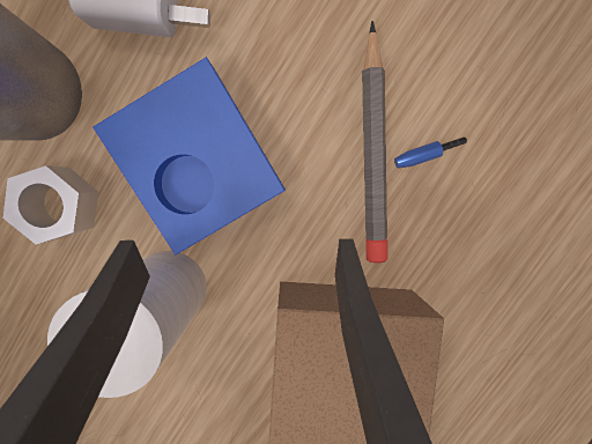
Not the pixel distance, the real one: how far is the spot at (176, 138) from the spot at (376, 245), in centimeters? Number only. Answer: 11
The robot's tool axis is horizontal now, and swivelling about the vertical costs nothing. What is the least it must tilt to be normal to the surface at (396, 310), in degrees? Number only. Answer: 1
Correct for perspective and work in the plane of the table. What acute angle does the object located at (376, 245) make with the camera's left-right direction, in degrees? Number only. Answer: 87
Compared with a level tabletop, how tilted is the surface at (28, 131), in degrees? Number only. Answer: 83
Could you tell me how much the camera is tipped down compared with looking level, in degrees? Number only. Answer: 83
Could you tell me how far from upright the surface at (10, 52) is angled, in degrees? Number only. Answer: 7
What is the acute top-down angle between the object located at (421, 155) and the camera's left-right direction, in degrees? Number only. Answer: 19
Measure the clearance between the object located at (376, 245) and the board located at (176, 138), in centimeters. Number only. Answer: 4
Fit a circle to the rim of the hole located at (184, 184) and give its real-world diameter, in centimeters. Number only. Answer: 3
